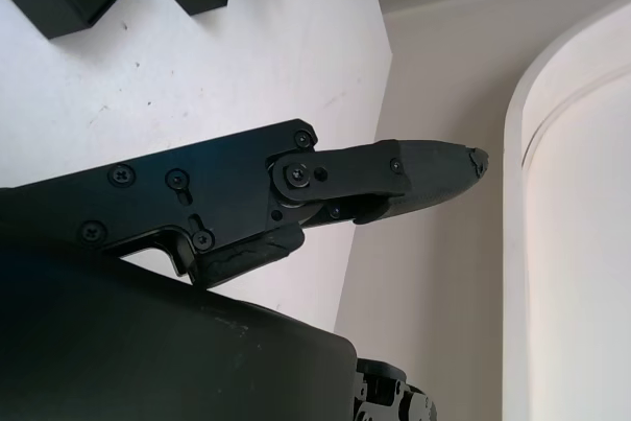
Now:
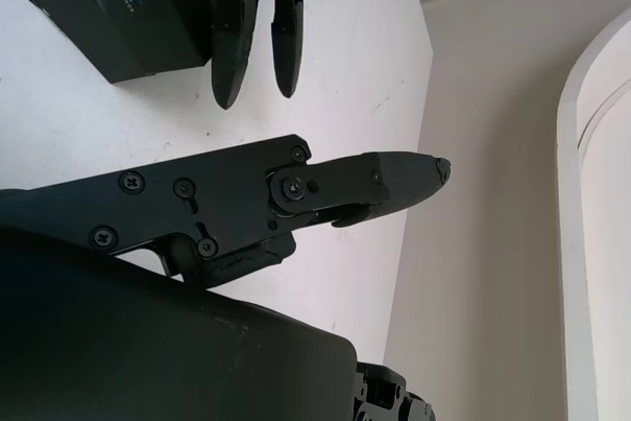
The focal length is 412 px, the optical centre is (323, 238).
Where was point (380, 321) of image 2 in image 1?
[329, 311]
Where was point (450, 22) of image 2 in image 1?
[411, 30]
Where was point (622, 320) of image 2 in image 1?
[557, 316]
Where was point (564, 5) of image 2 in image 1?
[515, 22]
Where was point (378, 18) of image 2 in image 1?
[335, 16]
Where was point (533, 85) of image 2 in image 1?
[485, 94]
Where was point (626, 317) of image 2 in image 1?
[561, 313]
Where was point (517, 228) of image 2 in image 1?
[466, 227]
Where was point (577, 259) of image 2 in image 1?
[516, 256]
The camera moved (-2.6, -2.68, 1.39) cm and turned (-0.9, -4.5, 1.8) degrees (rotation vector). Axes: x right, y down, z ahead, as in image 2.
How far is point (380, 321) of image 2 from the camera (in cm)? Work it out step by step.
Same point in image 1: (329, 311)
Lens distortion: small
Corrected for the turn = (329, 311) rotated by (0.9, 4.5, -1.8) degrees = (364, 304)
Parallax in y = 304 − 321 = -17 px
Pixels from centre = 304 − 238 = 66 px
Depth = (focal length × move down − pixels from centre × move ahead) / parallax = (412 × (-2.68) − 66 × 1.39) / (-17) = (-1104.16 − 91.74) / (-17) = -1195.9 / (-17) = 70.3 cm
